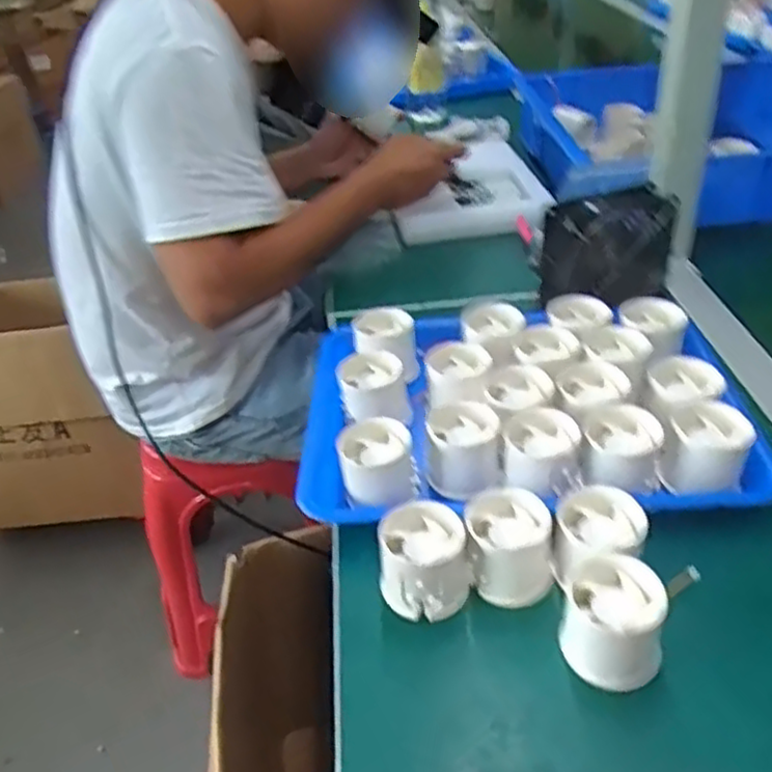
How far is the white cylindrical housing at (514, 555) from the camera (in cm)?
47.6
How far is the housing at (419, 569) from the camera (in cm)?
47.0
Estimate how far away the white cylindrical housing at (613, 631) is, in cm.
42.2
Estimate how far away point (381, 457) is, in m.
0.52
